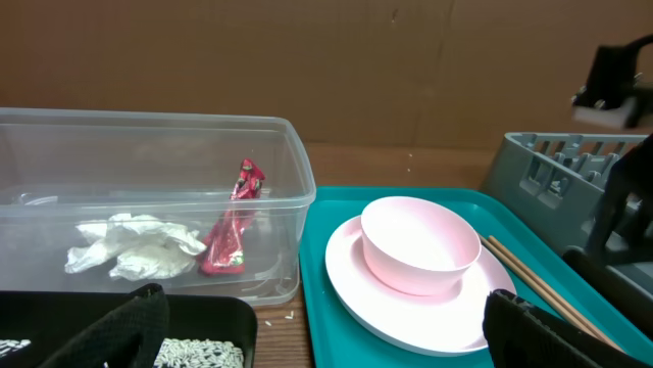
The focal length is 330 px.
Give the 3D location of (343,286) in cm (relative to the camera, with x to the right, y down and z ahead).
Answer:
(1.4, 9.3, 30.5)

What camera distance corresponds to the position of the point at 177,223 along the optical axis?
10.42 inches

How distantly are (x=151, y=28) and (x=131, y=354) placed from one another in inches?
21.61

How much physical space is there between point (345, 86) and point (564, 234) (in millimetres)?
395

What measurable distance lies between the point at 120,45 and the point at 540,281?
652mm

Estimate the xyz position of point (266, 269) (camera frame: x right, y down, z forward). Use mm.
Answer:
(-56, 78, 307)

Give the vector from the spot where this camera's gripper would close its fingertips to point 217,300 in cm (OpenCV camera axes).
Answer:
(-7.9, 4.9, 14.4)

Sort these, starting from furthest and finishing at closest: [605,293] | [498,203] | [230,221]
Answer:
[498,203]
[605,293]
[230,221]

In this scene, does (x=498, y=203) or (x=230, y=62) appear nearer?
(x=498, y=203)

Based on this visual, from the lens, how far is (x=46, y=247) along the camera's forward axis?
23.8cm

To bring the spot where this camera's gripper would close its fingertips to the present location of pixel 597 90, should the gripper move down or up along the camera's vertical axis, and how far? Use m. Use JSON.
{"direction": "up", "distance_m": 0.100}

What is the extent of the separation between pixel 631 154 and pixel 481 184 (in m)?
0.329

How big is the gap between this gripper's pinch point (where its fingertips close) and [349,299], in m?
0.209

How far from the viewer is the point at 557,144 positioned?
52.6 cm

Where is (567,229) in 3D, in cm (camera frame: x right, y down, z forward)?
(28.6, 5.3, 39.1)

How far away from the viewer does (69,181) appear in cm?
38.0

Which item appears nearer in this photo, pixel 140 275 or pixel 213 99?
pixel 140 275

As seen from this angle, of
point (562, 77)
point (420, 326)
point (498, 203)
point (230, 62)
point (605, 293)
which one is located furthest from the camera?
point (562, 77)

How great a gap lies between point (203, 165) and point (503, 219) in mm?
406

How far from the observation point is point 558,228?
402mm

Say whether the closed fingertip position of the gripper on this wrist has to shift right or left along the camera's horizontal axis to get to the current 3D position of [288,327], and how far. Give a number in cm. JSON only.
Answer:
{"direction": "left", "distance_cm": 3.2}

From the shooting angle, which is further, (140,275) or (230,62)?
(230,62)

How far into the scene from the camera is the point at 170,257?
0.283 meters

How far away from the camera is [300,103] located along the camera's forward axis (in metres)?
0.592

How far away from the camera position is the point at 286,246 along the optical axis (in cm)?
29.3

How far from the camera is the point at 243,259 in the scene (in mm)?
292

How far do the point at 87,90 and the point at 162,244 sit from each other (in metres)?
0.409
